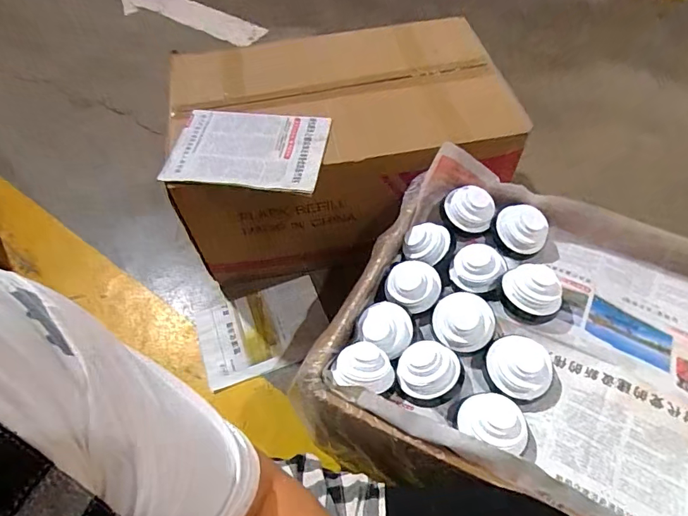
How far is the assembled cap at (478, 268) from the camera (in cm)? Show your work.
Opposite edges: (449, 269), (507, 269)
Real span ≈ 8.8 cm
Apparent span = 507 - 449 = 58 px
Focal length ≈ 460 px
Distance = focal length · real span / apparent span = 460 · 8.8 / 58 = 69.8 cm
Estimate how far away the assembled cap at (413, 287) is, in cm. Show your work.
Opposite edges: (384, 287), (441, 287)
Real span ≈ 8.2 cm
Apparent span = 441 - 384 = 57 px
Distance = focal length · real span / apparent span = 460 · 8.2 / 57 = 66.2 cm
